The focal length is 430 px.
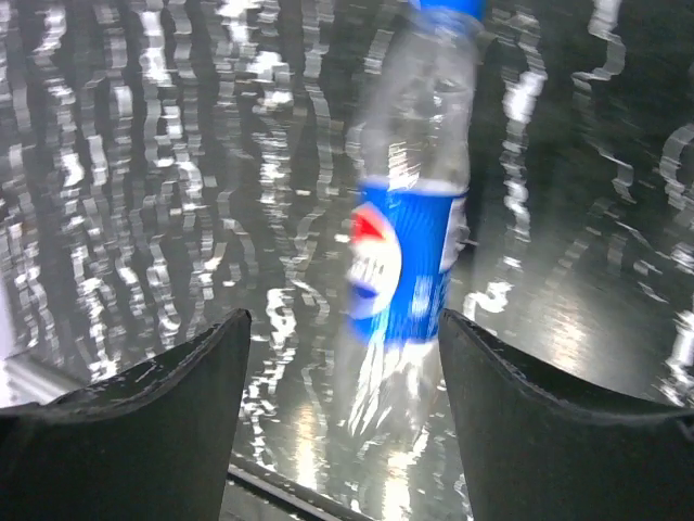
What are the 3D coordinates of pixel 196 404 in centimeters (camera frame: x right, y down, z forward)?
(-3.5, 3.1, 9.5)

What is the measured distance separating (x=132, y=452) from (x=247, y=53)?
1.096ft

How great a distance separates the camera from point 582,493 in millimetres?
62

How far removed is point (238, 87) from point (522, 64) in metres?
0.218

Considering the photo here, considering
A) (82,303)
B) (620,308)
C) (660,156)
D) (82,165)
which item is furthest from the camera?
(82,303)

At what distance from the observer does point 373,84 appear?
0.289 m

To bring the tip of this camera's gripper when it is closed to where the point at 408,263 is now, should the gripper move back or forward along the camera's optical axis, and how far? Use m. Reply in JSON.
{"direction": "forward", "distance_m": 0.070}

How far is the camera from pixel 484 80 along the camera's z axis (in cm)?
25.5

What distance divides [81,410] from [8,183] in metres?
0.669

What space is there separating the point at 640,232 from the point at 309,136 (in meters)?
0.227

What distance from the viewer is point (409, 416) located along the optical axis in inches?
13.35

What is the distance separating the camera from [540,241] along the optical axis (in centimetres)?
26.1

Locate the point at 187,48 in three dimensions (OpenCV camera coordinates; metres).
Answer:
(-0.141, -0.186, 0.361)

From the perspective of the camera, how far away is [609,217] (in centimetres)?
24.0

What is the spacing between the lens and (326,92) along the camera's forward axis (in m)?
0.308

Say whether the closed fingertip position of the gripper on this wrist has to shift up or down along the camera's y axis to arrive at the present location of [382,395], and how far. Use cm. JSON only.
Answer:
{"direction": "down", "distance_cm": 8.7}

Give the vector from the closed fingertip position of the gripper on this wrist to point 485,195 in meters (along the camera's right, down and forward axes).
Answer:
(0.087, -0.063, 0.121)

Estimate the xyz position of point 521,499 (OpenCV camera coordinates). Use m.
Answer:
(0.032, 0.045, 0.080)

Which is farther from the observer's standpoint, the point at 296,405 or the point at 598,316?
the point at 296,405

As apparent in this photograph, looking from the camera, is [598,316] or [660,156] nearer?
[660,156]

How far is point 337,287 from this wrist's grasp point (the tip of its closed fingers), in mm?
194

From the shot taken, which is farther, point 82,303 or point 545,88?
point 82,303

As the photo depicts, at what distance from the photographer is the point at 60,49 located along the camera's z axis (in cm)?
44.7

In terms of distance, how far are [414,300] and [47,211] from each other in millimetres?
528

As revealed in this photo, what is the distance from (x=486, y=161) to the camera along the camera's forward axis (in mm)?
265

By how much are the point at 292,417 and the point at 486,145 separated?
29.6 centimetres

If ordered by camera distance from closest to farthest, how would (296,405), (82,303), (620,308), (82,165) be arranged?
(620,308) < (296,405) < (82,165) < (82,303)
